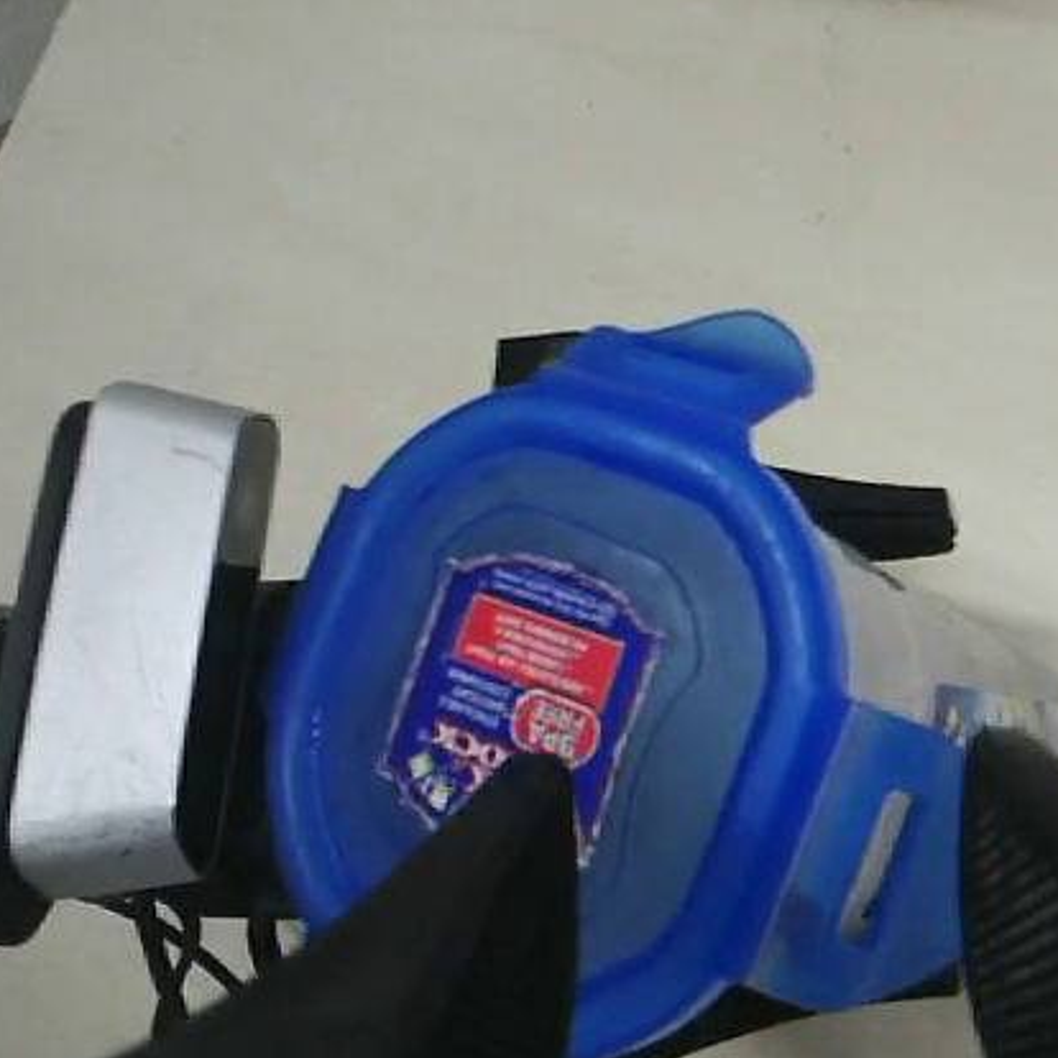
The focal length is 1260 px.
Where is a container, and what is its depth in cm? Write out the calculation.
Location: (578, 576)
Edge pixels: (411, 443), (834, 1007)
Size in the image = sqrt((834 - 411)^2 + (1007 - 443)^2) = 705 px
Actual size: about 8.7 cm
Distance = focal length * actual size / size in the image = 1260 * 8.7 / 705 = 15.5 cm
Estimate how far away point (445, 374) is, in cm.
43.7
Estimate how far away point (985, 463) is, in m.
0.34
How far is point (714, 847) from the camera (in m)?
0.14
